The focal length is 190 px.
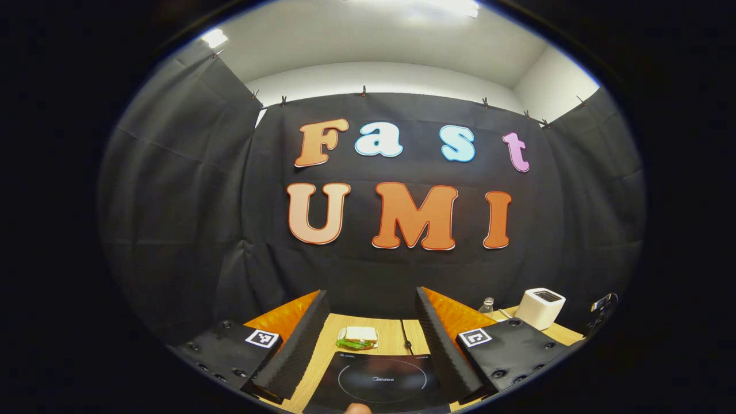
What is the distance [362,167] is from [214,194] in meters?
0.726

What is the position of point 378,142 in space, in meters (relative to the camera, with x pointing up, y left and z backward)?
(0.358, -0.061, -0.820)

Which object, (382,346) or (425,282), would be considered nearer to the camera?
(382,346)

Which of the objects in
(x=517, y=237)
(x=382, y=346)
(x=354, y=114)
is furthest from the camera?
(x=354, y=114)

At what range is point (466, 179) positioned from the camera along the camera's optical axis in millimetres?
722

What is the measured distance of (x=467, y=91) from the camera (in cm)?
101.7

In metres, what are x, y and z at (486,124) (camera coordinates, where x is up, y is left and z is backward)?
(0.522, -0.660, -0.742)

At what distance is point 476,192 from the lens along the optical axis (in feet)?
2.321

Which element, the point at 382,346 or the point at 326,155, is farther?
the point at 326,155

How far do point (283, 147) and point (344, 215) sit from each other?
1.892 feet

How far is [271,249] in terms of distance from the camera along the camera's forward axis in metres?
0.839

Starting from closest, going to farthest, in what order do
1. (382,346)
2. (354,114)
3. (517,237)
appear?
(382,346), (517,237), (354,114)

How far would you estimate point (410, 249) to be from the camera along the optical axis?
0.740 metres

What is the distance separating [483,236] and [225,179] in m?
1.260

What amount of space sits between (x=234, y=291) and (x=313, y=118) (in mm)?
1129

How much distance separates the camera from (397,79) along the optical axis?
3.621ft

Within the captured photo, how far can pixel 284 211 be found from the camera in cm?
85.1

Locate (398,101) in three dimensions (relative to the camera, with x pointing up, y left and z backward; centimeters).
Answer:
(68.3, -18.2, -85.8)

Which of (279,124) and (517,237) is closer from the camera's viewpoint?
(517,237)

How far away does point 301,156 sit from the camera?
88.1cm

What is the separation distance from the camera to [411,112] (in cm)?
82.6

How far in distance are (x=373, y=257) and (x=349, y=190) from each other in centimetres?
34.8

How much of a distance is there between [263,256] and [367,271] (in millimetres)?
539
